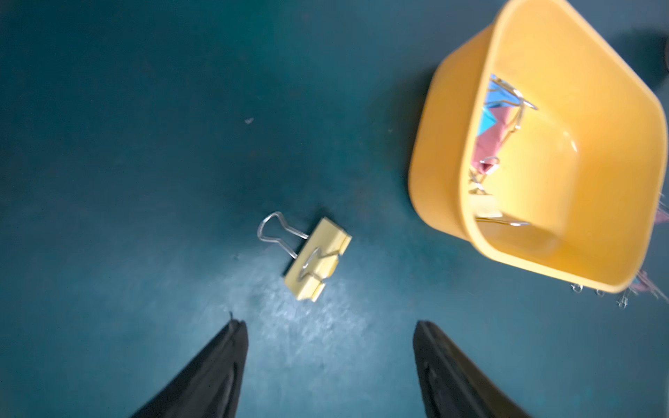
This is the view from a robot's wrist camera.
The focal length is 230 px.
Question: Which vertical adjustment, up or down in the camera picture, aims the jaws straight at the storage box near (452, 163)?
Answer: up

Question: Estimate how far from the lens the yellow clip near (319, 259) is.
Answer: 6.3 inches

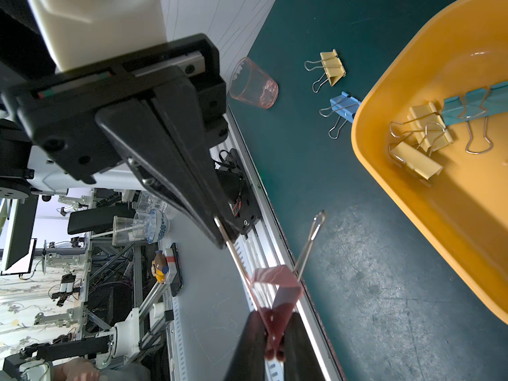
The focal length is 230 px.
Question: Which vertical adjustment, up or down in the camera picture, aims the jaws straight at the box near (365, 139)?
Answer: up

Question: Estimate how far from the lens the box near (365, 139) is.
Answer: 10.1 inches

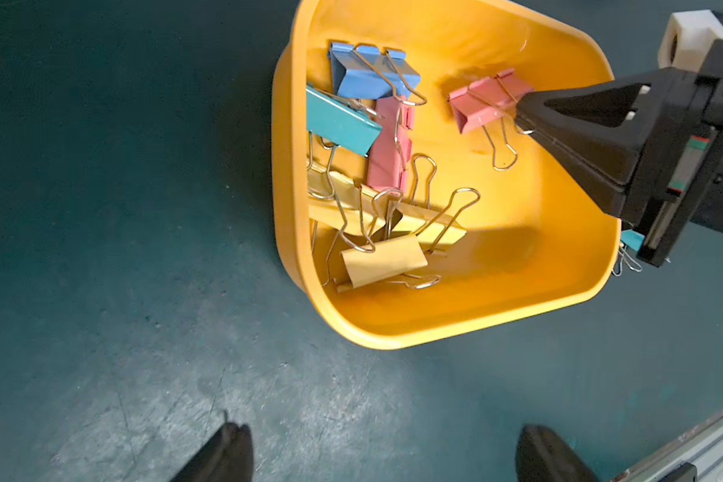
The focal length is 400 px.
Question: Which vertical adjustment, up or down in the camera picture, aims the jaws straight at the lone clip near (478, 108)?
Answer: up

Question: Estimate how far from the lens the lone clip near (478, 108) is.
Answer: 10.3 inches

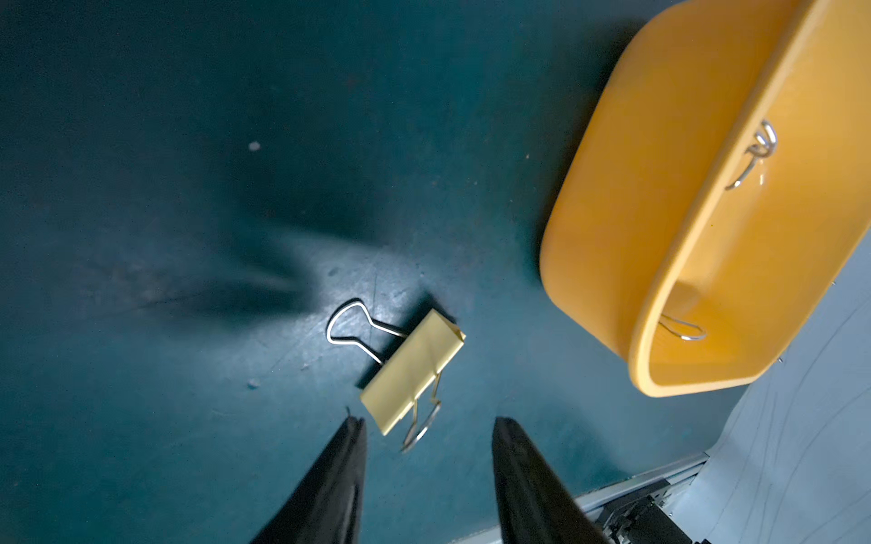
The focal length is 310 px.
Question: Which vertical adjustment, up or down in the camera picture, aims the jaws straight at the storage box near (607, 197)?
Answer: up

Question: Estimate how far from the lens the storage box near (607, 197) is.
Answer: 4.7 inches

